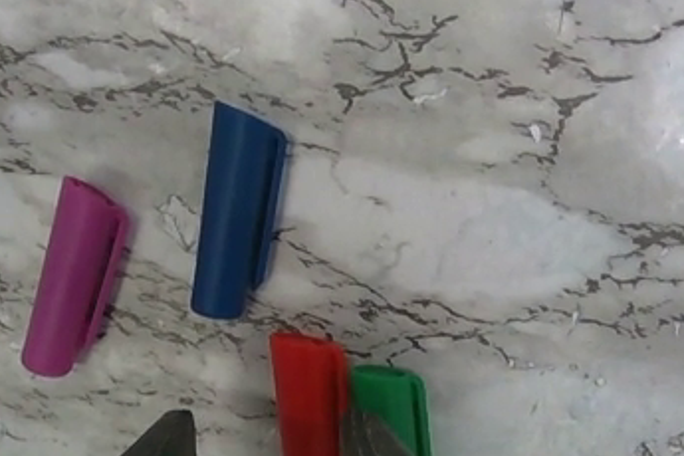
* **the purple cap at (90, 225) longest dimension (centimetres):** 4.0
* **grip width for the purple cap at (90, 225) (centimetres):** 1.4
